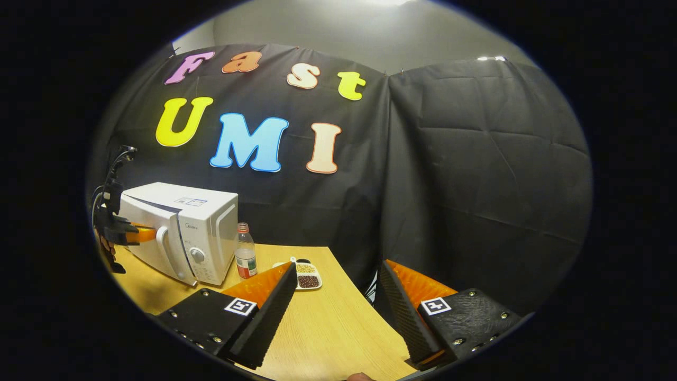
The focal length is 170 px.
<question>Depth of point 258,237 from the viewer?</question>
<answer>76.7 cm, roughly.</answer>
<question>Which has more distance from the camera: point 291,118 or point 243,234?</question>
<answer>Point 291,118 is farther.</answer>
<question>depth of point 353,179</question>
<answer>It's roughly 90.2 cm from the lens.</answer>
